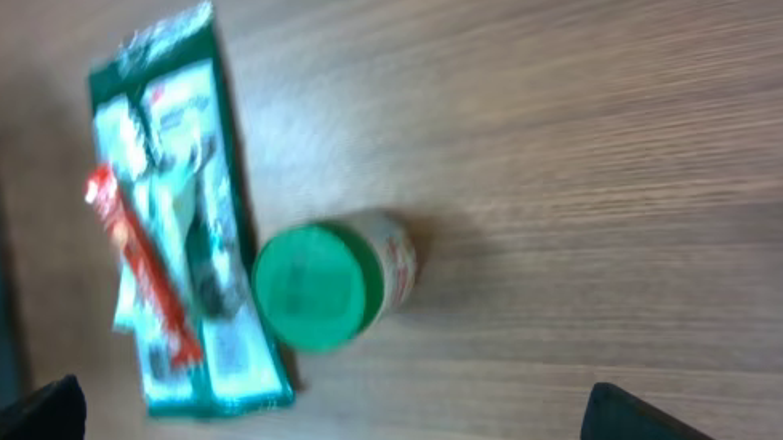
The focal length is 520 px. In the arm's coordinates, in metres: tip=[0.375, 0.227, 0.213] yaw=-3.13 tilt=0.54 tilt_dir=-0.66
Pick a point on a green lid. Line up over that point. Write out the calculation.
Green lid: at (317, 280)
Where the gripper would land: (502, 242)
Offset right in the image: about -0.077 m
Offset up in the image: about -0.014 m
Image right, in the arm's axes = (cos(yaw), sin(yaw)) = (cos(-3.13), sin(-3.13)) = (-1.000, -0.012)
Image up, in the arm's axes = (-sin(yaw), cos(yaw)) = (0.012, -1.000)
Move = offset right * image right + offset up * image up = -0.077 * (-1.000, -0.012) + (-0.014) * (0.012, -1.000) = (0.077, 0.015) m
Target = tip + move = (0.375, 0.227) + (0.077, 0.015) = (0.452, 0.242) m
Distance to move = sqrt(0.077^2 + 0.015^2) = 0.078 m
Lined up already (within 0.02 m)? 0.078 >= 0.02, so no
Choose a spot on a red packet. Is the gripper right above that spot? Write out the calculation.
Red packet: at (104, 196)
Where the gripper would land: (502, 242)
Offset right in the image: about -0.261 m
Offset up in the image: about 0.020 m
Image right, in the arm's axes = (cos(yaw), sin(yaw)) = (cos(-3.13), sin(-3.13)) = (-1.000, -0.012)
Image up, in the arm's axes = (-sin(yaw), cos(yaw)) = (0.012, -1.000)
Move = offset right * image right + offset up * image up = -0.261 * (-1.000, -0.012) + 0.020 * (0.012, -1.000) = (0.261, -0.017) m
Target = tip + move = (0.375, 0.227) + (0.261, -0.017) = (0.636, 0.210) m
Distance to move = sqrt(0.261^2 + (-0.017)^2) = 0.262 m
Lined up (within 0.02 m)? 0.262 >= 0.02, so no
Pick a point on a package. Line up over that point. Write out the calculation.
Package: at (162, 100)
Where the gripper would land: (502, 242)
Offset right in the image: about -0.240 m
Offset up in the image: about 0.089 m
Image right, in the arm's axes = (cos(yaw), sin(yaw)) = (cos(-3.13), sin(-3.13)) = (-1.000, -0.012)
Image up, in the arm's axes = (-sin(yaw), cos(yaw)) = (0.012, -1.000)
Move = offset right * image right + offset up * image up = -0.240 * (-1.000, -0.012) + 0.089 * (0.012, -1.000) = (0.241, -0.086) m
Target = tip + move = (0.375, 0.227) + (0.241, -0.086) = (0.616, 0.141) m
Distance to move = sqrt(0.241^2 + (-0.086)^2) = 0.256 m
Lined up already (within 0.02 m)? 0.256 >= 0.02, so no
